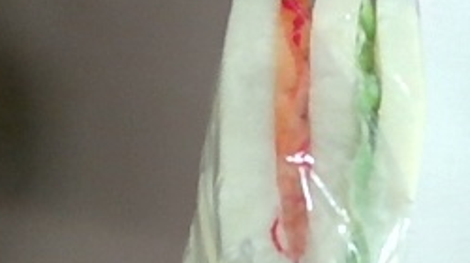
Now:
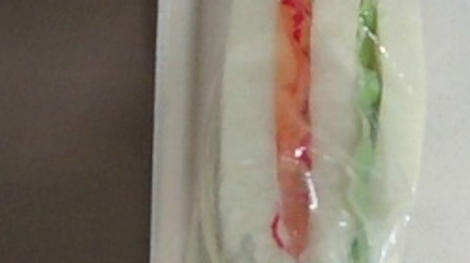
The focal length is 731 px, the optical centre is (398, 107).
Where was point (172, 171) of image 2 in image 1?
hidden
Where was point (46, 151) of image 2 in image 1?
hidden
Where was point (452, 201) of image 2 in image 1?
out of view
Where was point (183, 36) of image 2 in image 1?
hidden
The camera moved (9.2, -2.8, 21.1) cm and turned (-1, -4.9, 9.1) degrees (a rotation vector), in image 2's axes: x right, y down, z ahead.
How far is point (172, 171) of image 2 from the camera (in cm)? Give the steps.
Same point in image 1: hidden, so can't triangulate
Estimated depth ≈ 23.5 cm
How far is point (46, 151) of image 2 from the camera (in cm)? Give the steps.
Same point in image 1: hidden, so can't triangulate
Estimated depth ≈ 23.1 cm
